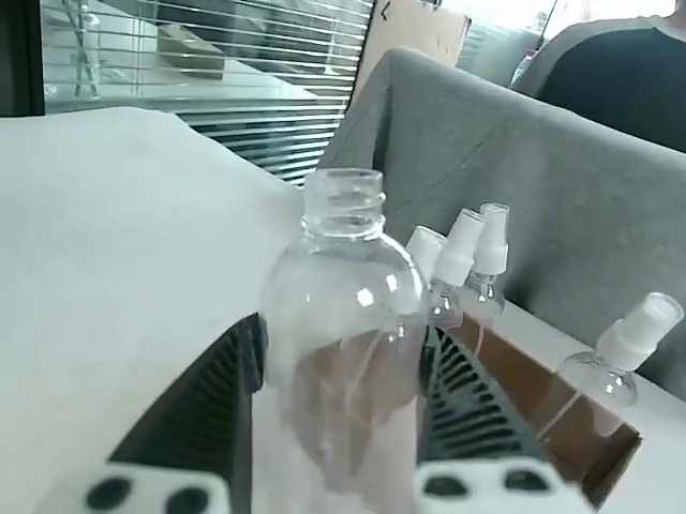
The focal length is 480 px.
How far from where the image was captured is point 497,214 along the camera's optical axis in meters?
0.290

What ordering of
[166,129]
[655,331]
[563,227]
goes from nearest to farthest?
[655,331] < [563,227] < [166,129]

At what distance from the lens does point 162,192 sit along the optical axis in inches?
21.24

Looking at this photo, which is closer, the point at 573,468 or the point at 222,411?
the point at 222,411

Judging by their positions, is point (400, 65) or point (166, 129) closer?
point (400, 65)

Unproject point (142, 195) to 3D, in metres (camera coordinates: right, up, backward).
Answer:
(-0.227, 0.067, -0.521)

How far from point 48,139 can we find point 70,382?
403 mm

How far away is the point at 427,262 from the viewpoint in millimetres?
241

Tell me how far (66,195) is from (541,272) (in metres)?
0.483

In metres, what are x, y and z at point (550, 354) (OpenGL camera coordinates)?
(0.182, -0.090, -0.447)

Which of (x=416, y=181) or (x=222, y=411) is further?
(x=416, y=181)

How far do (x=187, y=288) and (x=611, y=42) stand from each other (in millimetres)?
595

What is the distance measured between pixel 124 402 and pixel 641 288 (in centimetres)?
42.0

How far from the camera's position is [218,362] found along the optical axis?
10.8 centimetres

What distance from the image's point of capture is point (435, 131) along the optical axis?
1.650ft

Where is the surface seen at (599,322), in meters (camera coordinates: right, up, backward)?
(0.236, -0.063, -0.465)

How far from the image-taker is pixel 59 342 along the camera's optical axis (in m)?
0.322

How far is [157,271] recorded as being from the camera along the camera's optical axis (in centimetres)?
41.4

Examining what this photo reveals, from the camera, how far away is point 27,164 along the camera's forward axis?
0.516 meters

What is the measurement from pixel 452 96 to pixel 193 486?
46.3cm

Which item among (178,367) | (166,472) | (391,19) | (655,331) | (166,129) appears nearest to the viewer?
(166,472)

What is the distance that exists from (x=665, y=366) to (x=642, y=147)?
20.3cm

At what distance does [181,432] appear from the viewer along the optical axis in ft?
0.286
